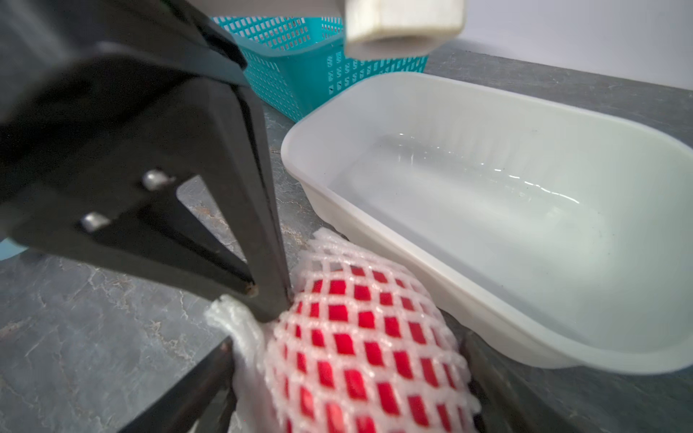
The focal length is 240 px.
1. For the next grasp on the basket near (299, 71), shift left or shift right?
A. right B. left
B
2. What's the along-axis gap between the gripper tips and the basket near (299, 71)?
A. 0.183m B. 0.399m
A
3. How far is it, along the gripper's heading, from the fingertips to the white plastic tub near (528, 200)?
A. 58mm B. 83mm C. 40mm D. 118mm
D
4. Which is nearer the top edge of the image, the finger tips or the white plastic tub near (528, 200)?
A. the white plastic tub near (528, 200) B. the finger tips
A
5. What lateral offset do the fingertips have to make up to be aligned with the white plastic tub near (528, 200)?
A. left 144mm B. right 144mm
B
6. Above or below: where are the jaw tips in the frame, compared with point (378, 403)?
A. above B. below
A
